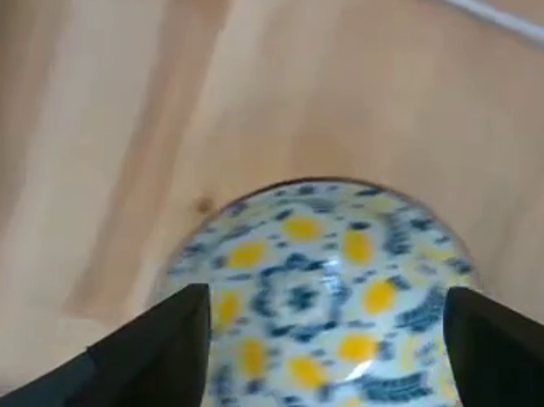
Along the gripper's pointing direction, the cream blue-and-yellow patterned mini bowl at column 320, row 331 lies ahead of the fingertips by 10.5 cm.
